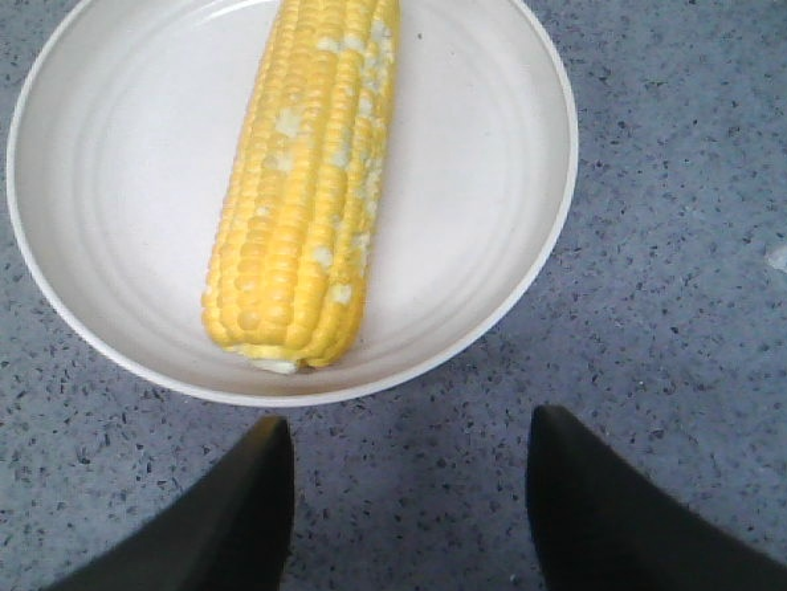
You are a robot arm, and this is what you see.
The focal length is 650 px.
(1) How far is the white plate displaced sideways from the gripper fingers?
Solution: 101 mm left
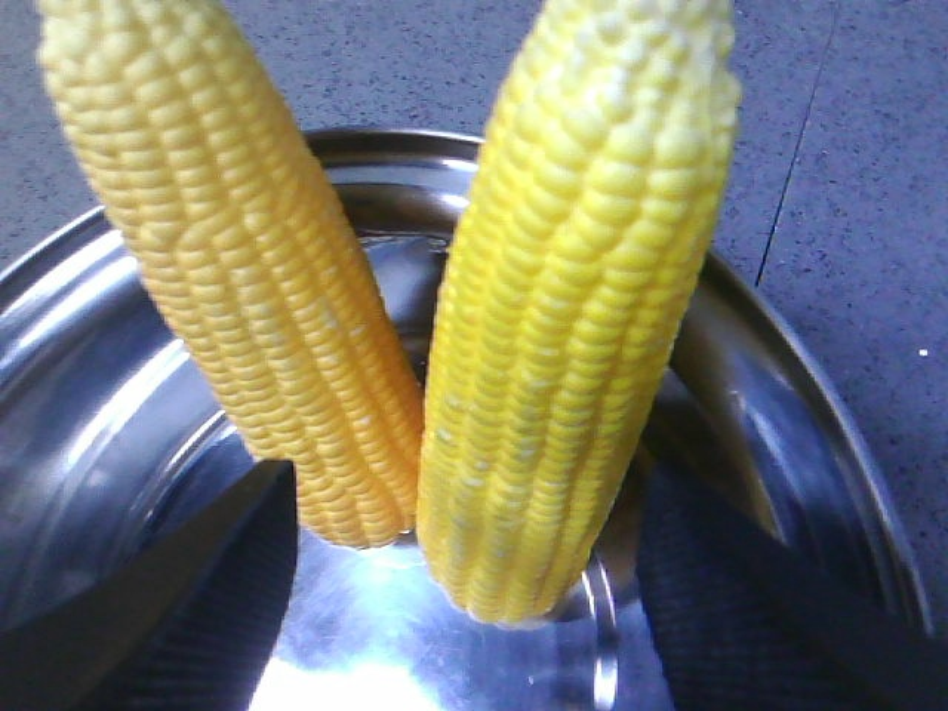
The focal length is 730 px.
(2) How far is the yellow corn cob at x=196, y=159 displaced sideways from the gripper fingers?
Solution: 52 mm left
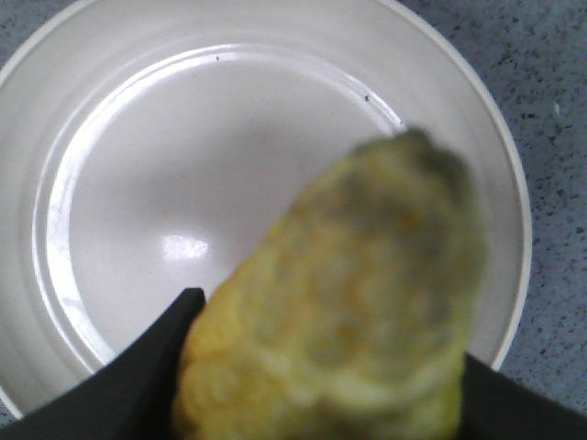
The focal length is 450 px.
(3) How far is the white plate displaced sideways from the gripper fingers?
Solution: 41 mm left
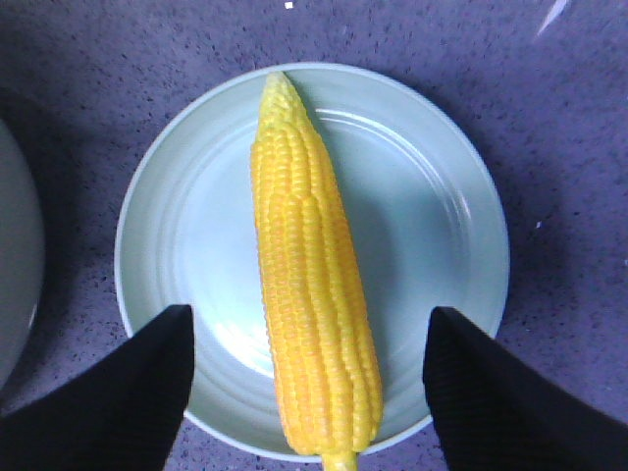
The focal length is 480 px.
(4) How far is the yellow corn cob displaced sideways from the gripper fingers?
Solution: 6 mm right
